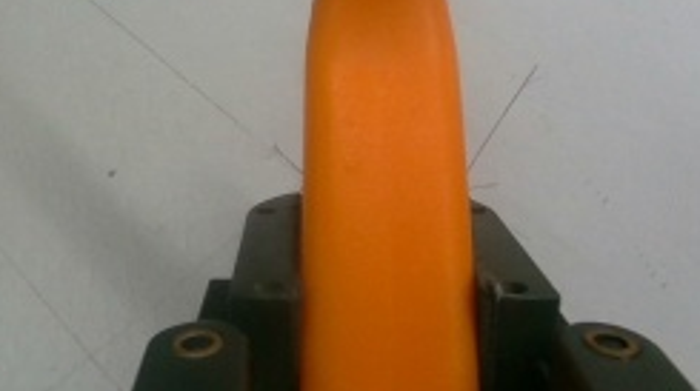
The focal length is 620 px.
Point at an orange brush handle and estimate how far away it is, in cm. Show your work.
Location: (387, 155)
Edges: (301, 211), (470, 211)
Size in the image = 470 − 301 = 169 px
True size ≈ 2.3 cm
Depth = focal length × true size ÷ size in the image = 620 × 2.3 ÷ 169 = 8.4 cm
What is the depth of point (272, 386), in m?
0.08
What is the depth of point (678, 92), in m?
0.25
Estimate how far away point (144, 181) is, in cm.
22.0
